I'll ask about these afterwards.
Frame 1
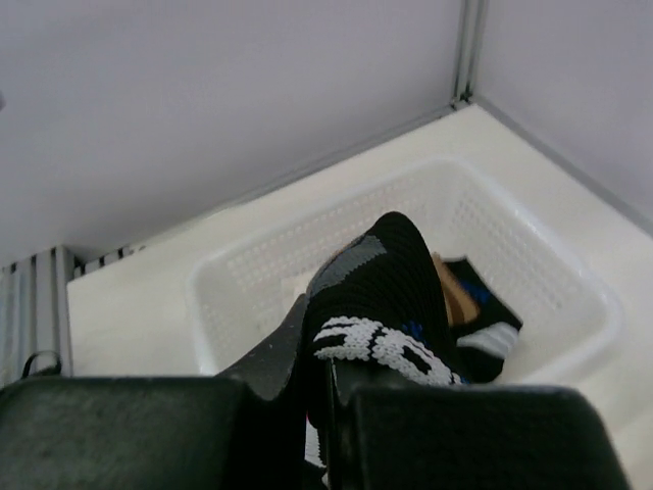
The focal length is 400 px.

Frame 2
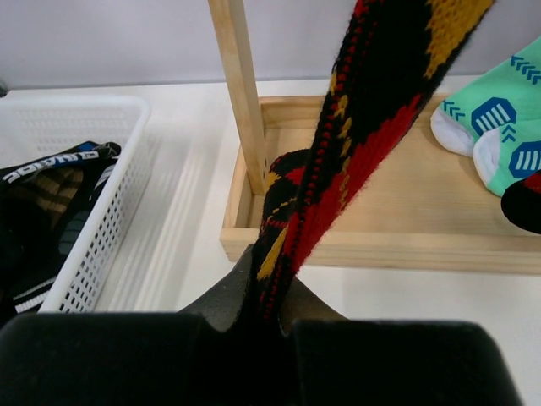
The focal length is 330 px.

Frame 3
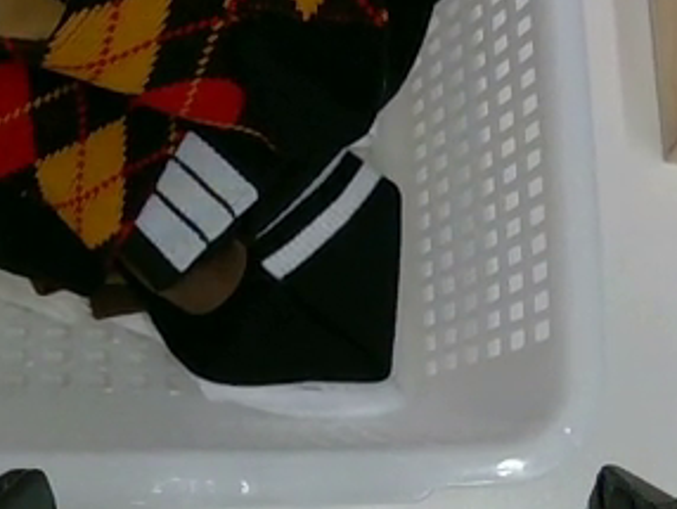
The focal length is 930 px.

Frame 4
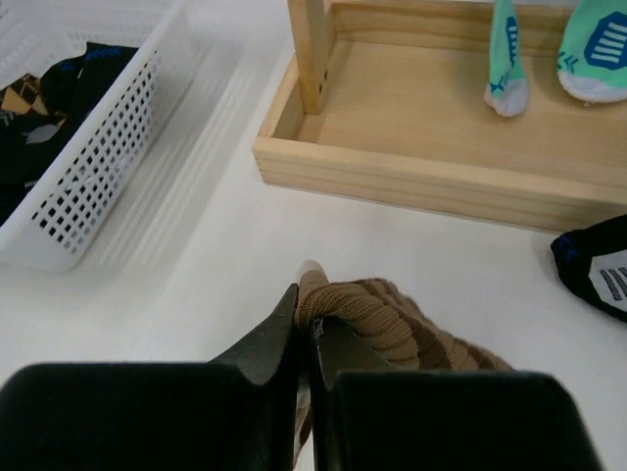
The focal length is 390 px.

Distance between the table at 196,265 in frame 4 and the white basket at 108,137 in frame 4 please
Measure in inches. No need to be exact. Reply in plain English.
Straight line: 5 in.
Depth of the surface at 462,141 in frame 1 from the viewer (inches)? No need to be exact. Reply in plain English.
Close to 24 in.
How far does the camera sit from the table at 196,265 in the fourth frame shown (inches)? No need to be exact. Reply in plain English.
The table at 196,265 in the fourth frame shown sits about 13 in away.
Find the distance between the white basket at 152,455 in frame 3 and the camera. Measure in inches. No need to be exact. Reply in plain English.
Around 10 in.
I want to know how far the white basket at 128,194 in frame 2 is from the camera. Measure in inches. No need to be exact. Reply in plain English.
The depth is 16 in.
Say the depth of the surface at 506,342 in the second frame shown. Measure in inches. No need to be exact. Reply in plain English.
I'd estimate 12 in.
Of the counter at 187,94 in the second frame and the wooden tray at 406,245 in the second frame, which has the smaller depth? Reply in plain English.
The closer one is the wooden tray.
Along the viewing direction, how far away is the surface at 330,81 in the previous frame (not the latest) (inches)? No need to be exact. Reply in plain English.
That's 12 in.
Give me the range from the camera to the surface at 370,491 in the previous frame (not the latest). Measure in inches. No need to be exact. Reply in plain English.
Estimated at 11 in.
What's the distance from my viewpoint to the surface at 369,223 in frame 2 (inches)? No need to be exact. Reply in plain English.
About 15 in.
